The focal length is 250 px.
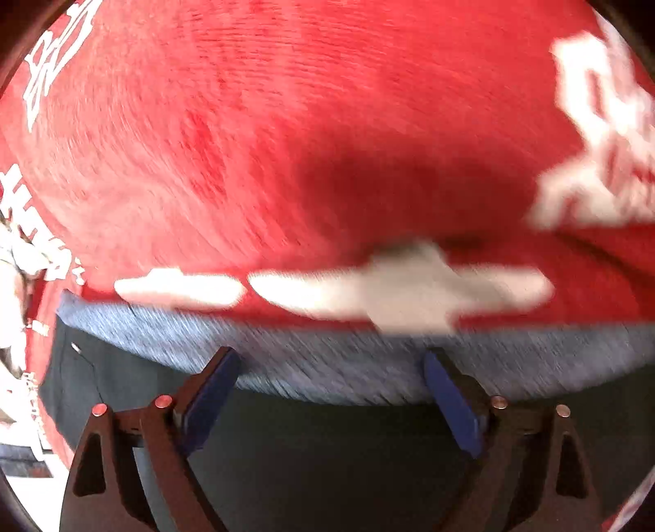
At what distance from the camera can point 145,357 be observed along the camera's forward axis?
0.14 metres

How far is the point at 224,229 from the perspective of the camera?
0.13 metres

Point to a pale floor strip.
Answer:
(16,491)

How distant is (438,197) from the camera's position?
103 millimetres

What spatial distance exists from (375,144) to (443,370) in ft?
0.31

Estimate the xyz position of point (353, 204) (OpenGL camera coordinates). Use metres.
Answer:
(0.011, 0.034, -0.112)

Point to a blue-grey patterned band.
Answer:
[328, 360]

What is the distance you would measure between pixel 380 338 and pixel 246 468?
109 millimetres

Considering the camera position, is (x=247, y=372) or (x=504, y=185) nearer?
(x=504, y=185)

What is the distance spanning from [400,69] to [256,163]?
72 millimetres

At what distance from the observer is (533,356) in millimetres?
101

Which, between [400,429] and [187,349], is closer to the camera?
[400,429]

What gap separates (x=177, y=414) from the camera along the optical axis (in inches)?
2.50

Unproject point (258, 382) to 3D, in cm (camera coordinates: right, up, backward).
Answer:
(-3.9, -5.6, -12.7)

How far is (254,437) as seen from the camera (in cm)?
11.7

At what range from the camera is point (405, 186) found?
3.98 inches

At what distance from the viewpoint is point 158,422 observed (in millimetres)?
57

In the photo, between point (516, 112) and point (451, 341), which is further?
point (451, 341)
